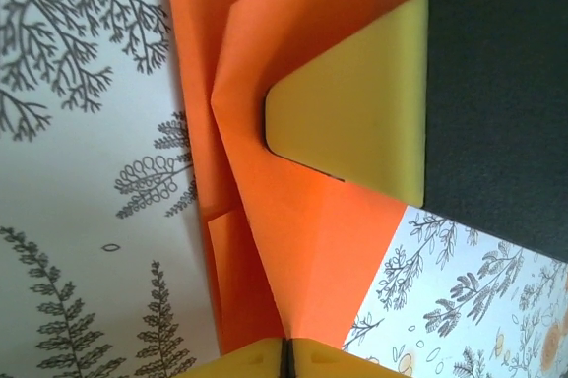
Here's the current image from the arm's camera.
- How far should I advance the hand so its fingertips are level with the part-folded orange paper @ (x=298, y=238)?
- Roughly 22 mm
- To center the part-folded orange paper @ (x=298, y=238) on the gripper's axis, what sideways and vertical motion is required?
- Right: 3 mm / up: 20 mm
